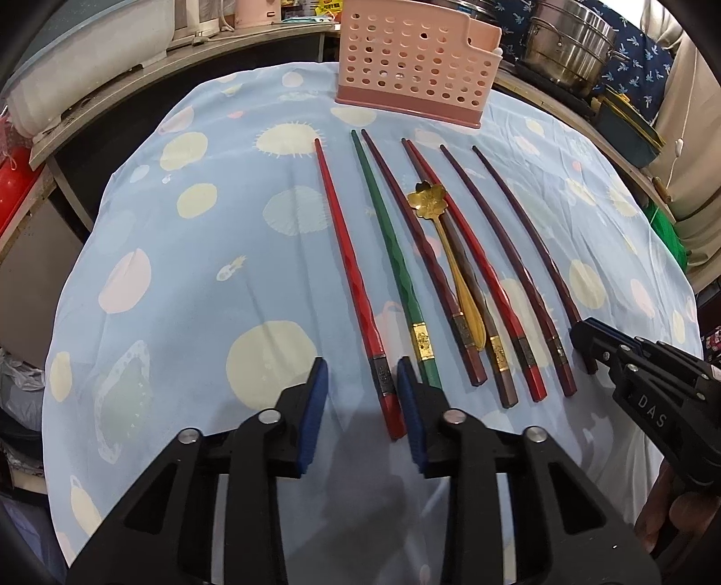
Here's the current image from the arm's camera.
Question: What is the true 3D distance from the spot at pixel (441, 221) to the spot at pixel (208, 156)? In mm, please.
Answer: Somewhere around 206 mm.

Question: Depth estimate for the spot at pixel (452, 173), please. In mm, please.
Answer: The depth is 217 mm.

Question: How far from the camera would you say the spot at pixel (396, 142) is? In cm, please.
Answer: Approximately 23.4 cm.

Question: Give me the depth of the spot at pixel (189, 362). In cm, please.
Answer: Its depth is about 11.8 cm.

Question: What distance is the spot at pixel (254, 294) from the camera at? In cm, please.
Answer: Maybe 14.2 cm.

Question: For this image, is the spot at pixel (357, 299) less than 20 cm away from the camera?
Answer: Yes

